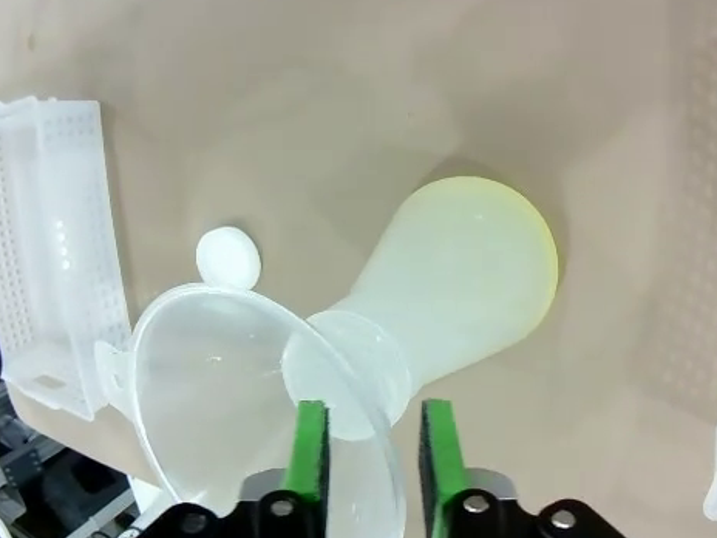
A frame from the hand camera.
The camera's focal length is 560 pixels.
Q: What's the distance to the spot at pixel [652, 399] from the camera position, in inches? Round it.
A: Approximately 12 inches.
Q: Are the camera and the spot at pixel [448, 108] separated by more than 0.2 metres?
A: Yes.
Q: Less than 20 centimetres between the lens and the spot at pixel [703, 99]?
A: No.
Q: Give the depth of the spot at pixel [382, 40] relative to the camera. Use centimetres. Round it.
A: Approximately 32 centimetres.
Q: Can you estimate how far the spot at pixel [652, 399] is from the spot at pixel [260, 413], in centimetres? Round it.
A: Approximately 25 centimetres.
